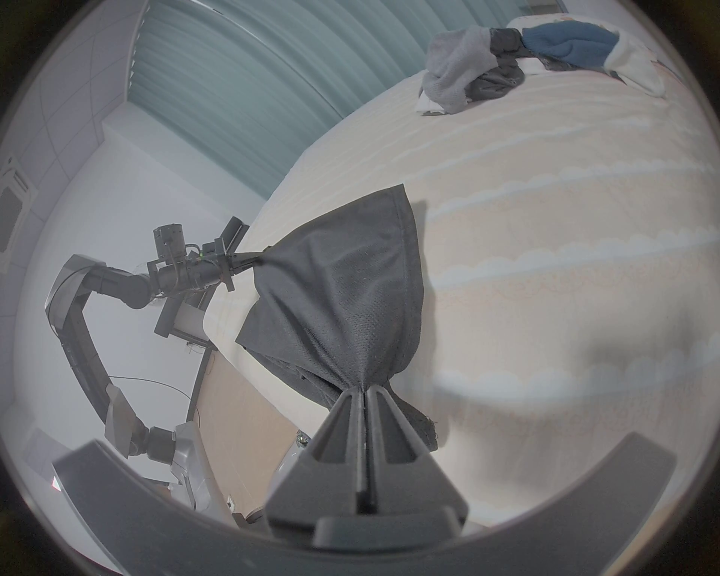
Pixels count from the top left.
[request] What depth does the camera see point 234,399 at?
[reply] It's 133.6 centimeters away.
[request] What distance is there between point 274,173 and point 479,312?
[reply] My estimate is 243.3 centimeters.
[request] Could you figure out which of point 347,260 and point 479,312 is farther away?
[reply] Point 347,260, it's more distant.
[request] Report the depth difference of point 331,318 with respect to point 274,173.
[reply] That's about -172.4 centimeters.
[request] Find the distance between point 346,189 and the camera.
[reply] Around 33.8 centimeters.
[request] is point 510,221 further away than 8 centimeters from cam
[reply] Yes
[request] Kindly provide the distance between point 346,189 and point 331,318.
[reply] About 27.6 centimeters apart.
